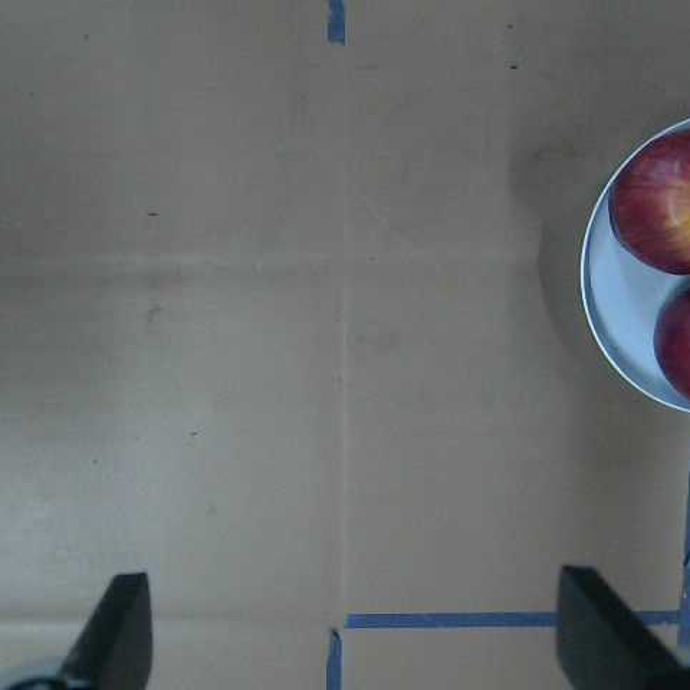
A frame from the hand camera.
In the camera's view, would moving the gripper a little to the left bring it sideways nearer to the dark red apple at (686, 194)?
no
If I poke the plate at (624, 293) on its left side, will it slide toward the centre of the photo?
no
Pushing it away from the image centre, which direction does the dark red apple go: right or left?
right
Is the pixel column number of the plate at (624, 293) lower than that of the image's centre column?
no
